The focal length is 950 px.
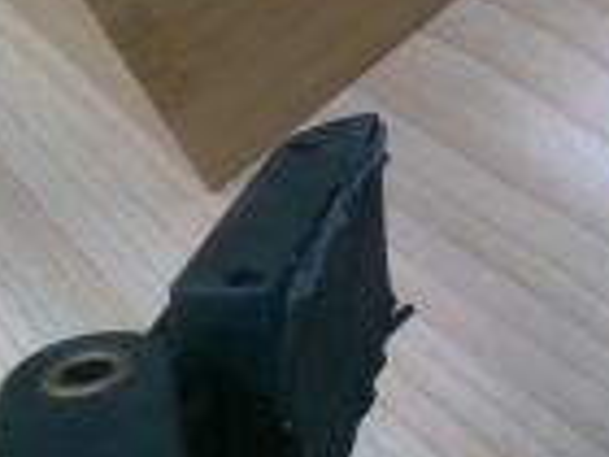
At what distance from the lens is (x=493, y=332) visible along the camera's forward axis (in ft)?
0.509

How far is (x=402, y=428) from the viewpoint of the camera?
0.499ft

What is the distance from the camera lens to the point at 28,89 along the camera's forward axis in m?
0.209

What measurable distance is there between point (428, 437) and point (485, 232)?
36mm

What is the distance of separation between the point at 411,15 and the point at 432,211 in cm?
4.3

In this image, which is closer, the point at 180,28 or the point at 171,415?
the point at 171,415

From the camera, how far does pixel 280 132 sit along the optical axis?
0.606 ft

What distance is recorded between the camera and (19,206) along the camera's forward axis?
0.194 m

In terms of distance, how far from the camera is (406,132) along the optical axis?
179 mm

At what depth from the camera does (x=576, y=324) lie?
0.498 ft

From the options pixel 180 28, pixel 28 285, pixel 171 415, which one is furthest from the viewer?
pixel 28 285

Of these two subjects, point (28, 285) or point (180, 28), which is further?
point (28, 285)

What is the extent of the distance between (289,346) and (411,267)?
9.6 cm

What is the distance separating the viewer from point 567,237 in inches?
6.28

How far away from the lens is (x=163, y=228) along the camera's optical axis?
0.599ft

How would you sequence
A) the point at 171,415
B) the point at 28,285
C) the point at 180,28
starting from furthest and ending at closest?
the point at 28,285
the point at 180,28
the point at 171,415

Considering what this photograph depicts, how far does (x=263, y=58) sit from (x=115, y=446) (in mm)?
114

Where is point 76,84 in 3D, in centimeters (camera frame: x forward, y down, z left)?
(20.6, -3.0, 4.4)

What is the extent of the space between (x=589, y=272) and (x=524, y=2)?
0.063m

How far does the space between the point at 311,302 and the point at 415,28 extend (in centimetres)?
12.7

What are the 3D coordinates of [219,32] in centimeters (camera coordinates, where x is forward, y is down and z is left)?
(15.9, -3.2, 1.3)

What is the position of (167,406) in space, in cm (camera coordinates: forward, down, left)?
(6.6, 1.1, 0.8)
